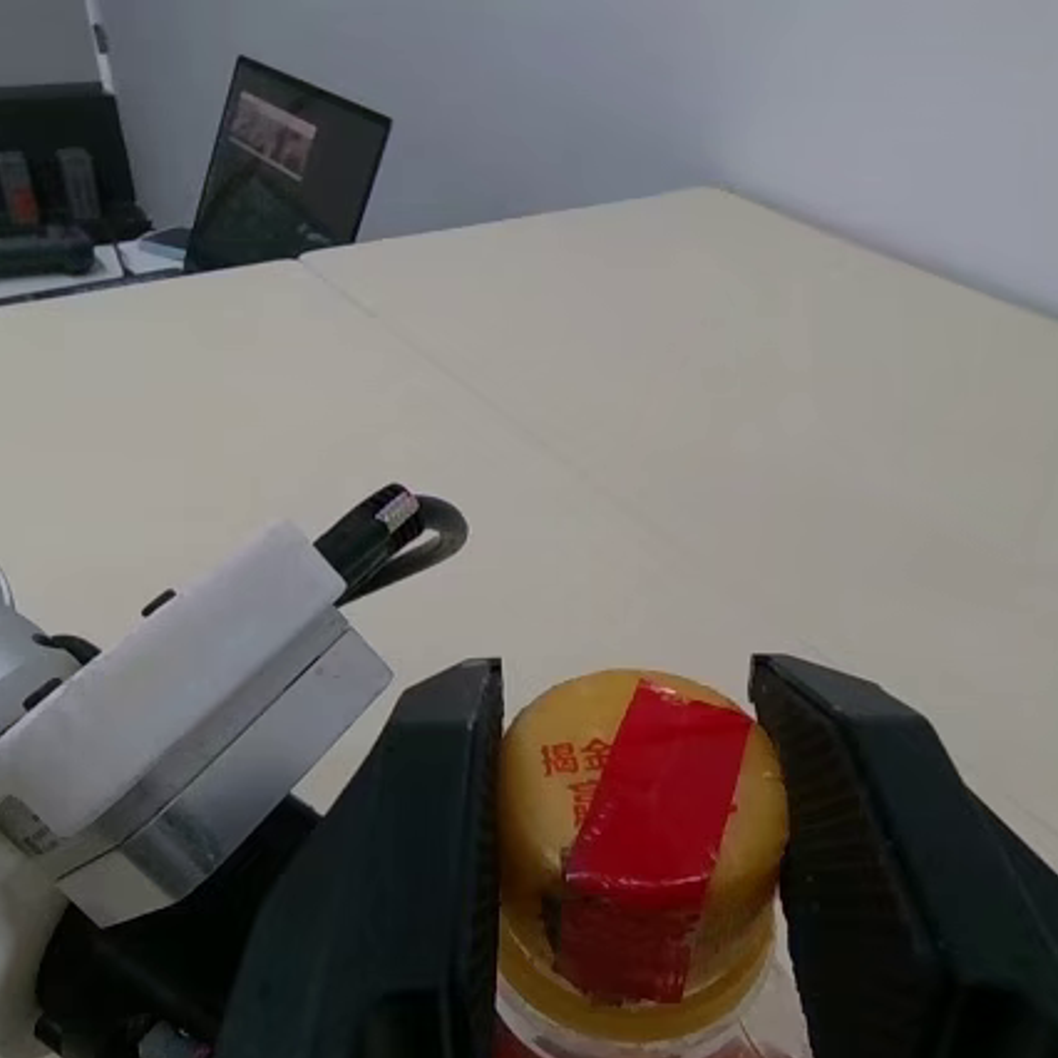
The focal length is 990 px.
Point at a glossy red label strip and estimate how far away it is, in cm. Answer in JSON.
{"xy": [637, 870], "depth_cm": 7.6}
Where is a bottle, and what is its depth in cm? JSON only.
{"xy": [649, 1049], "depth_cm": 8.8}
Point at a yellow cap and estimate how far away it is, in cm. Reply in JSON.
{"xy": [560, 738], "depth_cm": 8.6}
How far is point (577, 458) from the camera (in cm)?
48.0
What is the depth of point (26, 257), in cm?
101.9
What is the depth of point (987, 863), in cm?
6.5
